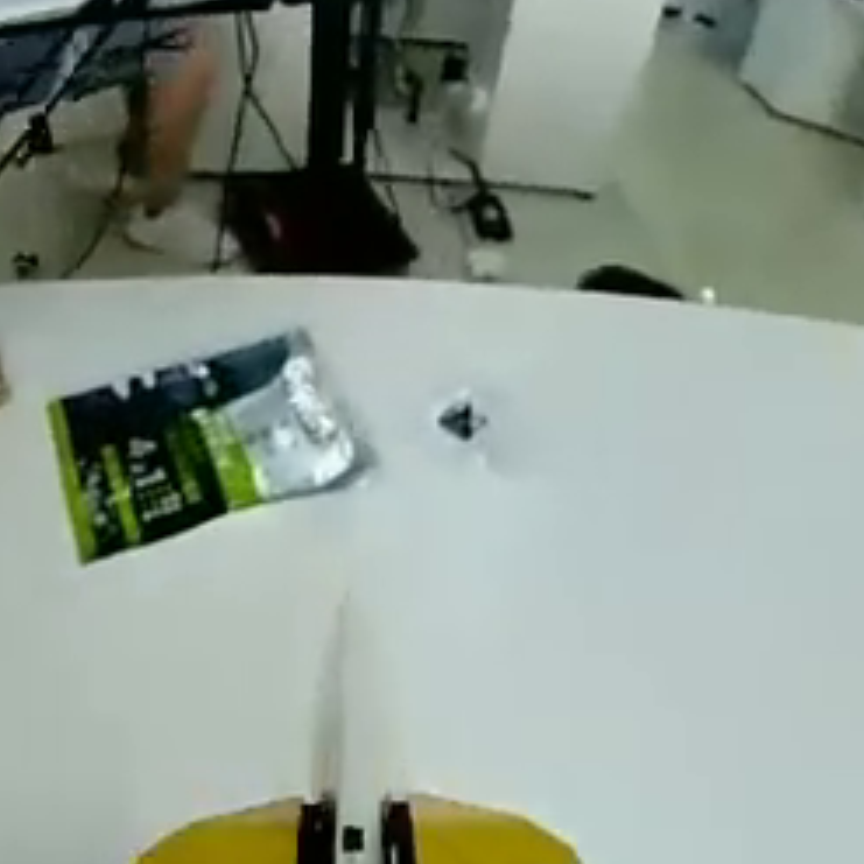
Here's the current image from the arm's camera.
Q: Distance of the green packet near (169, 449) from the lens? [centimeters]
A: Roughly 37.8 cm.
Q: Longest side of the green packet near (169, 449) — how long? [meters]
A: 0.149 m.
